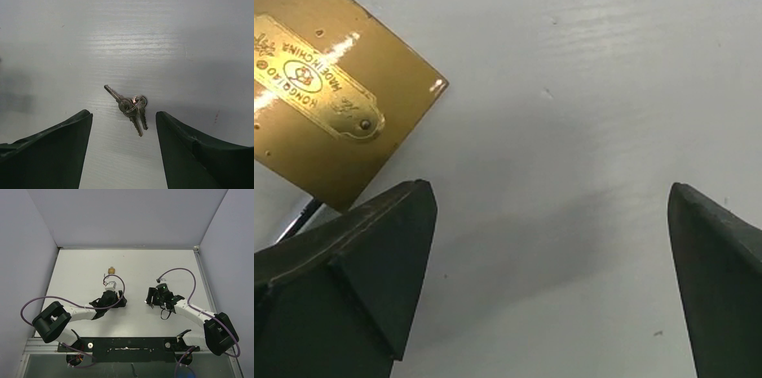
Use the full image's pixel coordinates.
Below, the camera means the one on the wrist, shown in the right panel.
whats the distance gripper tips -> the brass padlock seen at (290, 65)
Report lengths in cm. Roughly is fine. Reply in plain English.
roughly 8 centimeters
